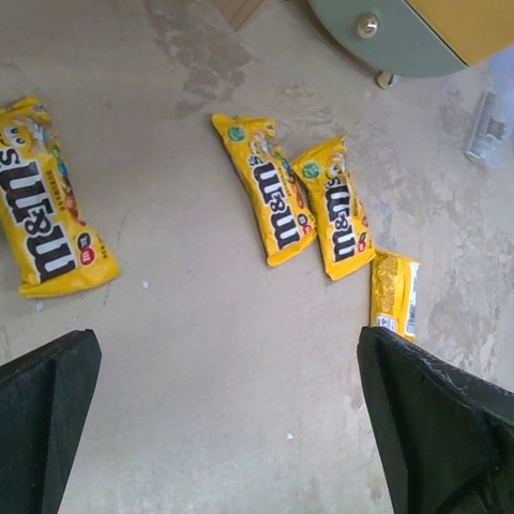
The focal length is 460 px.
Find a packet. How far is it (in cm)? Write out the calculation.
Position in the image: (61, 254)
Opposite edges: (7, 107), (73, 291)
Apparent span = sqrt((73 - 7)^2 + (291 - 107)^2) = 195 px
True span: about 11.6 cm
Distance = focal length * true span / apparent span = 460 * 11.6 / 195 = 27.4 cm
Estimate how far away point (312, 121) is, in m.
0.46
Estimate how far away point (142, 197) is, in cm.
33.5
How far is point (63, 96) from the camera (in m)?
0.32
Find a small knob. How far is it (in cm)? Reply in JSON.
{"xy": [371, 24], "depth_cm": 44.1}
